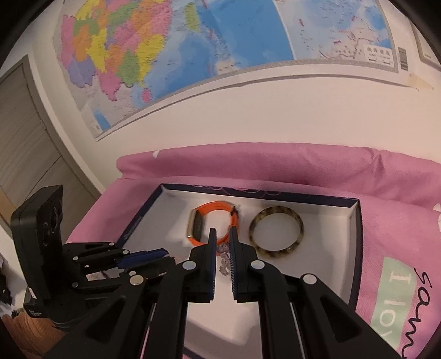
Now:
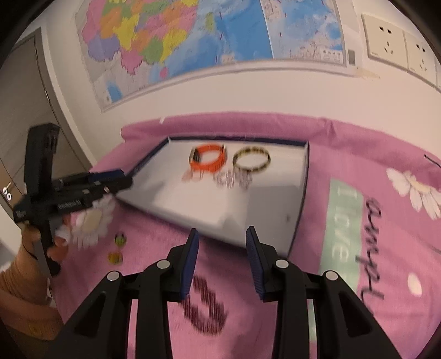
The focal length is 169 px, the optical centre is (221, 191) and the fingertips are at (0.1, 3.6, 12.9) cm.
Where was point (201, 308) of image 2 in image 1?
out of view
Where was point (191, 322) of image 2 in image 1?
out of view
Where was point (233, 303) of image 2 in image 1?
out of view
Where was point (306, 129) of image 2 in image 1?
[348, 166]
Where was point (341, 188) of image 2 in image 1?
[394, 273]
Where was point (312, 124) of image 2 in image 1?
[356, 159]
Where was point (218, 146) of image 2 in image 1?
[226, 206]
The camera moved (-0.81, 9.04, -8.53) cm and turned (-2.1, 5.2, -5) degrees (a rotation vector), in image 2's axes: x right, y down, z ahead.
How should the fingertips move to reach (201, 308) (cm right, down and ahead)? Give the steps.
Same point in image 1: out of view, so can't triangulate
Depth: about 13.5 cm
Right of the camera: about -2.0 cm
Down from the camera: about 11.4 cm
Offset = (right, down, depth) - fingertips = (-2.0, 11.4, 13.5) - (0.1, 3.6, 12.9) = (-2.1, 7.8, 0.6) cm
Between the fingers? no
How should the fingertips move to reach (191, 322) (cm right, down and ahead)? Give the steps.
Same point in image 1: out of view, so can't triangulate
Depth: about 12.5 cm
Right of the camera: about -2.8 cm
Down from the camera: about 12.6 cm
Offset = (right, down, depth) - fingertips = (-2.8, 12.6, 12.5) - (0.1, 3.6, 12.9) = (-2.9, 9.0, -0.4) cm
Between the fingers? no
